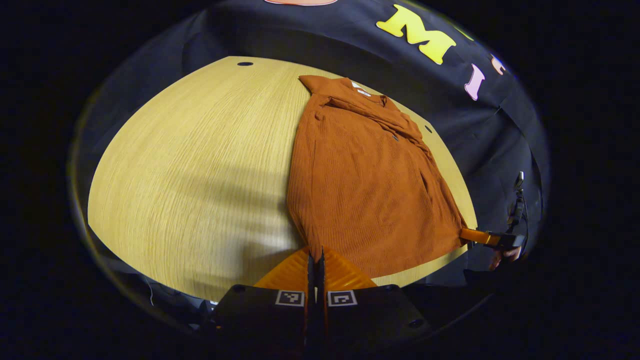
Question: distance from the spot at column 352, row 81 to the spot at column 329, row 224, in inches? No need to be exact. Write numbers in words.
Answer: Twenty-five inches

Question: distance from the pale wood-grain counter seen at column 200, row 165 to the rust-brown ribbed garment seen at column 365, row 180, in inches? No need to be exact. Write numbers in words.
Answer: Nine inches

Question: distance from the spot at column 328, row 222 to the spot at column 365, row 219, in inches? No need to be exact. Write numbers in words.
Answer: Two inches

Question: distance from the spot at column 212, row 249 to the spot at column 349, row 207, in inches? No need to be exact. Write numbers in words.
Answer: Six inches

Question: What's the camera's distance to the spot at column 328, row 222, in inches? No need to be exact. Write numbers in words.
Answer: Seven inches

